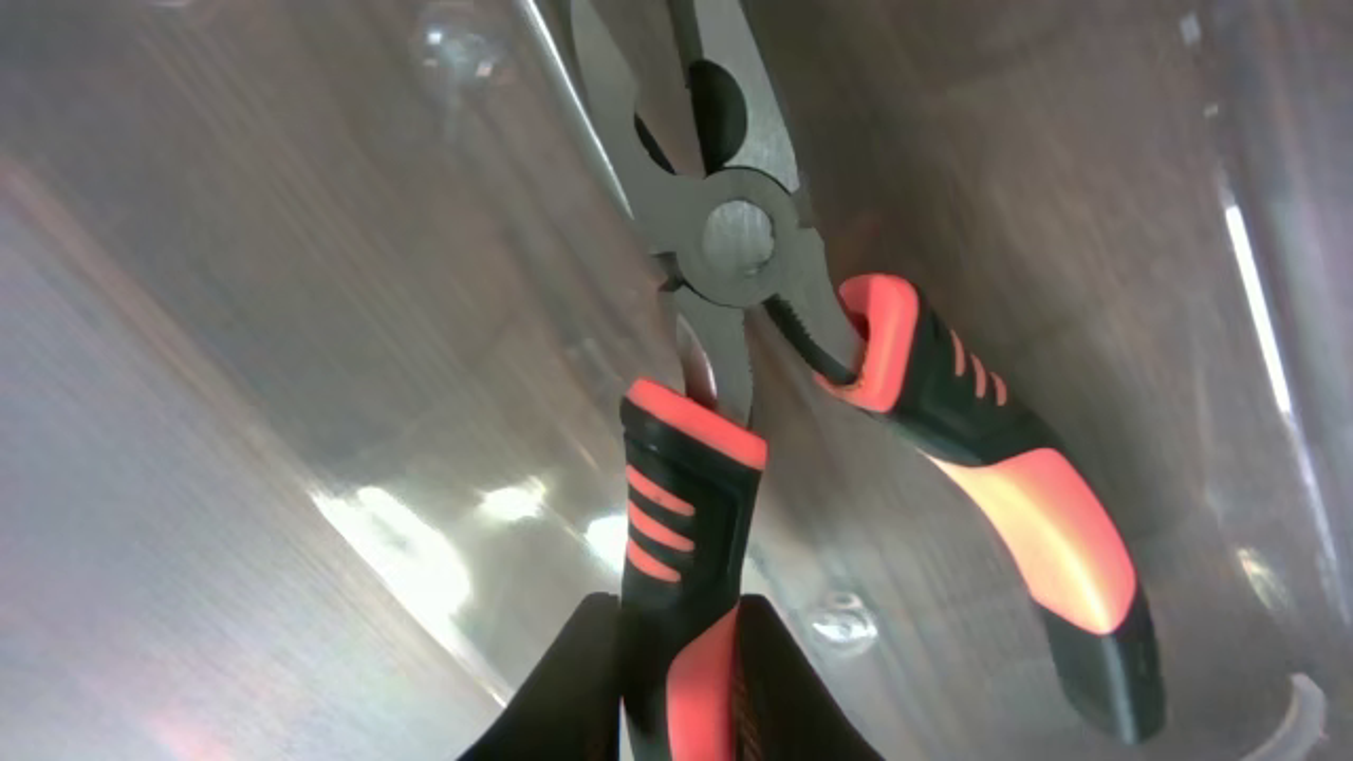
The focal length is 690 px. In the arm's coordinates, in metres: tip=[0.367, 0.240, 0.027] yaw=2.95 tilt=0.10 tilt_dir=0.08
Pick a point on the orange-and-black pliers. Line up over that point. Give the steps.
Orange-and-black pliers: at (732, 254)
Where the gripper would land: (668, 629)
Offset right in the image ≈ 0.006 m
Offset up in the image ≈ 0.052 m
Image right, in the arm's axes = (cos(yaw), sin(yaw)) = (cos(2.95), sin(2.95)) = (-0.982, 0.190)
Image up, in the arm's axes = (-sin(yaw), cos(yaw)) = (-0.190, -0.982)
Move = offset right · image right + offset up · image up = 0.006 · (-0.982, 0.190) + 0.052 · (-0.190, -0.982) = (-0.016, -0.050) m
New position = tip + move = (0.367, 0.240) + (-0.016, -0.050) = (0.351, 0.190) m
Distance to move = √((-0.016)² + (-0.050)²) = 0.052 m
Lined up before the move (within 0.02 m)? 0.052 ≥ 0.02, so no
